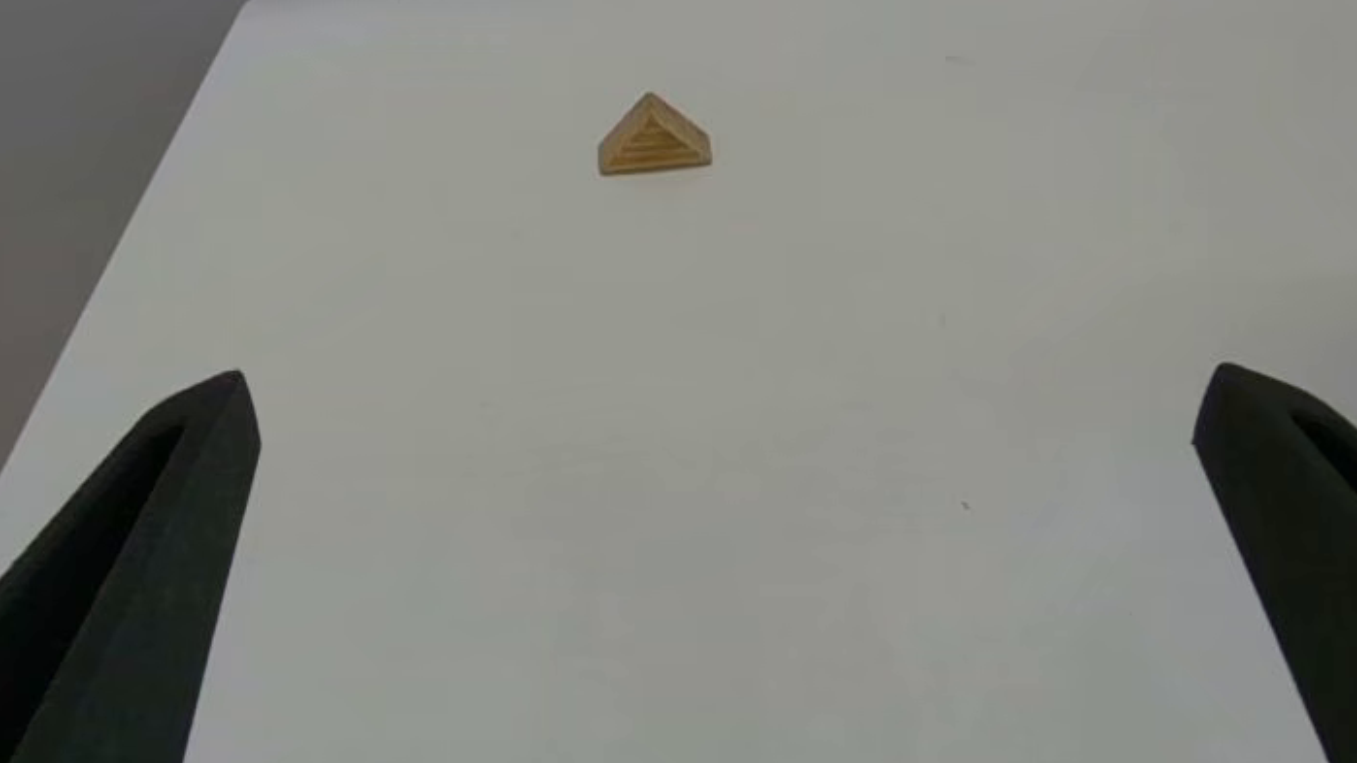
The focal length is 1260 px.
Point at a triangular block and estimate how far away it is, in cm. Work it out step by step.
Location: (657, 140)
Edges: (603, 136), (698, 127)
Size in the image = √((698 - 603)² + (136 - 127)²) = 95 px
Physical size ≈ 4.0 cm
Distance = focal length · physical size / size in the image = 1260 · 4.0 / 95 = 53.1 cm
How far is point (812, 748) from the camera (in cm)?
32.7
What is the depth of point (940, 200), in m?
0.498
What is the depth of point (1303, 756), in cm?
31.3
